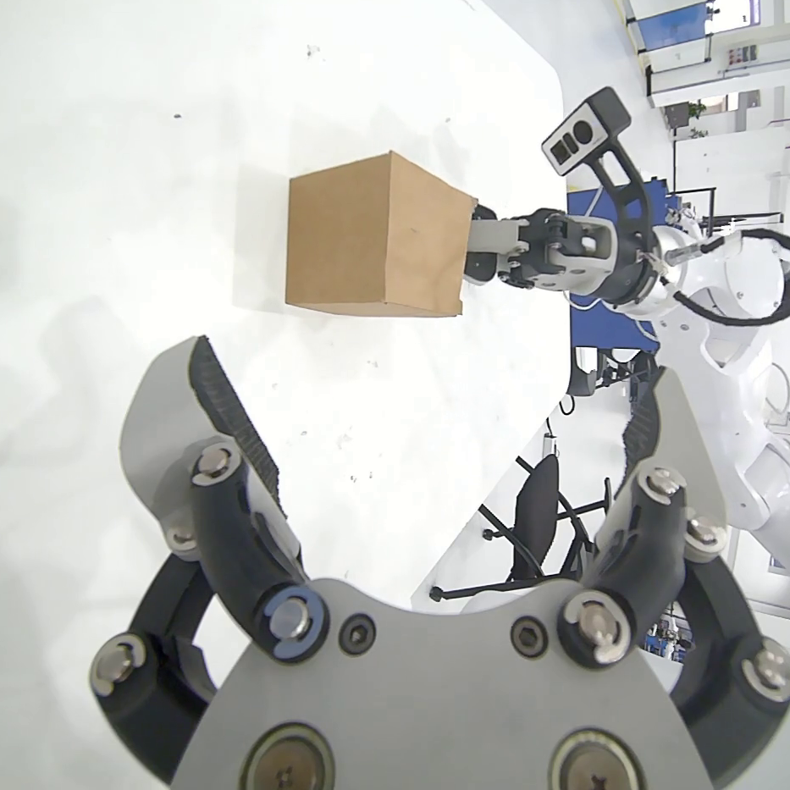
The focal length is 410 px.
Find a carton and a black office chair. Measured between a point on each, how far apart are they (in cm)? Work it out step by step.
Carton: pixel (376, 242), depth ~ 21.7 cm
Black office chair: pixel (542, 515), depth ~ 161.5 cm
Difference in the image plane ~ 83.5 cm
Depth difference = 161.5 - 21.7 = 139.8 cm
Total distance = sqrt(difference in the image plane**2 + depth difference**2) = sqrt(83.5**2 + 139.8**2) = 162.8 cm
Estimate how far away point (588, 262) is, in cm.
28.8
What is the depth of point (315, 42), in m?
0.258
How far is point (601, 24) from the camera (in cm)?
366.1
